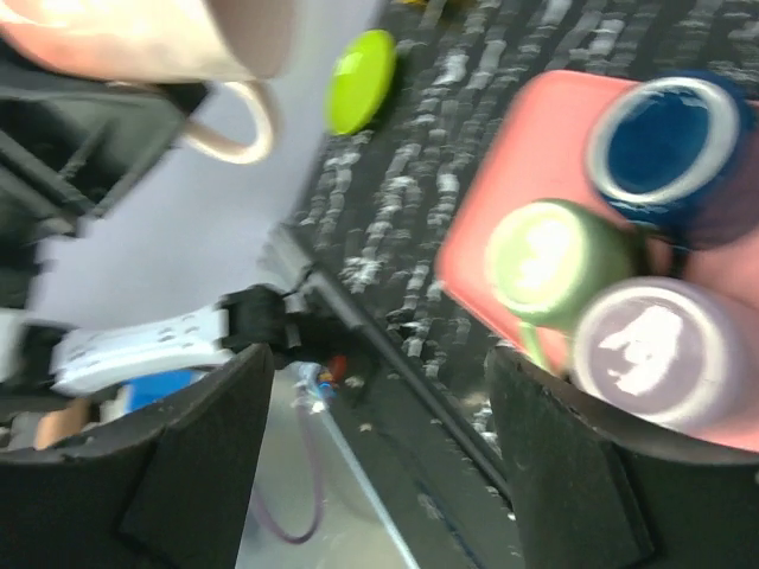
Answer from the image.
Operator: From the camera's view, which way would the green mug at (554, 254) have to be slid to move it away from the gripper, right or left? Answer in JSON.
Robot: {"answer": "right"}
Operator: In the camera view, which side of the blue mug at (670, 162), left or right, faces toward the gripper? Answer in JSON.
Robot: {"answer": "left"}
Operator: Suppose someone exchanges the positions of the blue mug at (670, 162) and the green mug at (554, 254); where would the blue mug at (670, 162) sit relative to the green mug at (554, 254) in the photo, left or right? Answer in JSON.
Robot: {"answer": "left"}
